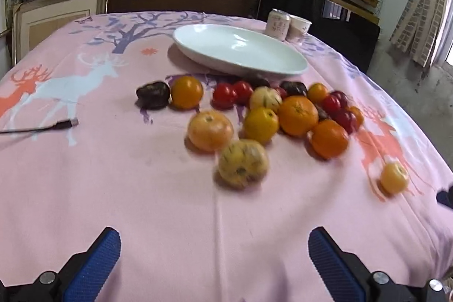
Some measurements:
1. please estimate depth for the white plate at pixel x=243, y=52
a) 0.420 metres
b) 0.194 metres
a
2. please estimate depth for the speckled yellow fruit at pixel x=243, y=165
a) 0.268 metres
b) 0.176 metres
b
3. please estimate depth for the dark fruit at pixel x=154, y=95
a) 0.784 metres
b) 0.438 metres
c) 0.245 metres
c
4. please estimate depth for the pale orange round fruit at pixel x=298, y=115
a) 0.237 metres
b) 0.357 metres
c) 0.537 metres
a
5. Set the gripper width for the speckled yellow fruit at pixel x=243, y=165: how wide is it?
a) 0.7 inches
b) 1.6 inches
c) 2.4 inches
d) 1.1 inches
b
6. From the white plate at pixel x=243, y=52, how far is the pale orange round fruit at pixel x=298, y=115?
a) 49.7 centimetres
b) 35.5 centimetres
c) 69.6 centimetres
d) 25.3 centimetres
d
